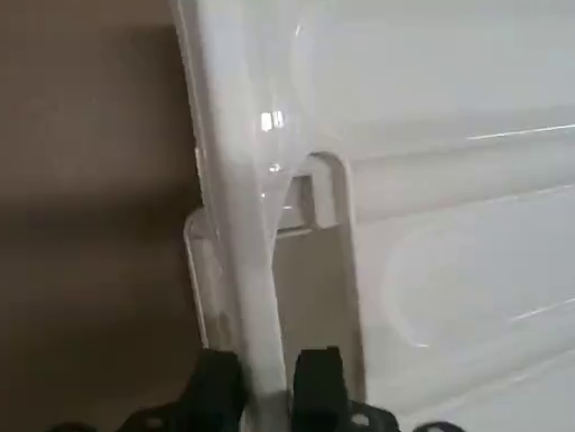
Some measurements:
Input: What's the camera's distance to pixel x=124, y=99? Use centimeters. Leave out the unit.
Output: 24.3
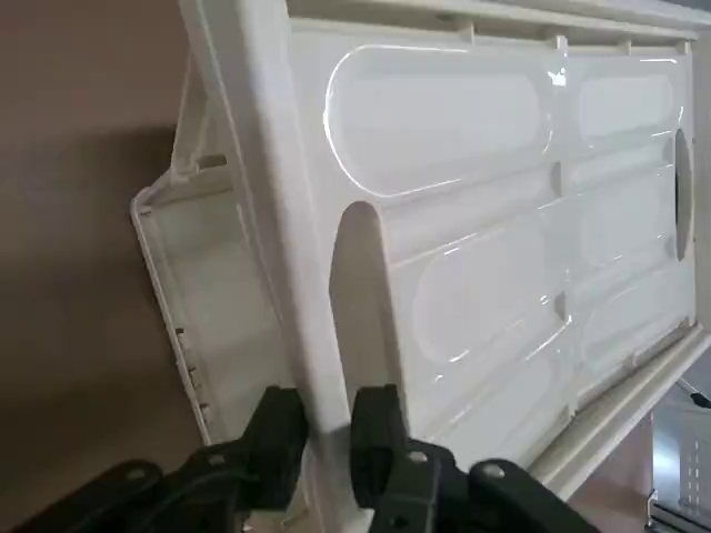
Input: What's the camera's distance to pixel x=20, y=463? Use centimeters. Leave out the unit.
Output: 27.4
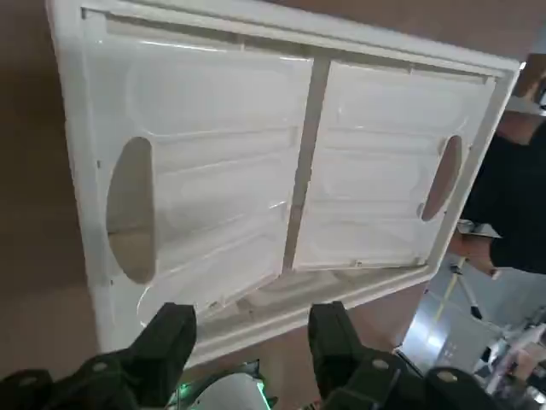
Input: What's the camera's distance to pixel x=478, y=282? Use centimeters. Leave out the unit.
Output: 294.8
